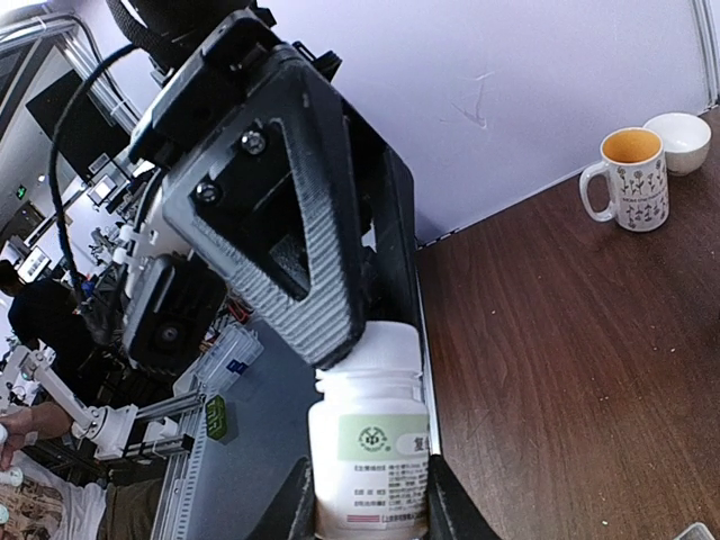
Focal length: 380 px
What depth would a depth sensor at the camera report for pixel (648,435)? 277 mm
Looking at this photo, would you say pixel (476,61) is nearer to the camera than pixel (137,424)? Return a boolean. true
What's the as-the-crow-flies distance from pixel (137,424) to pixel (276,150)? 993 mm
How much further away from here is pixel (155,272) than pixel (276,150)? 38 mm
How much is the distance from pixel (350,489) to pixel (648,435)? 370 mm
what is distance of pixel (350,489) to the camera 69 mm
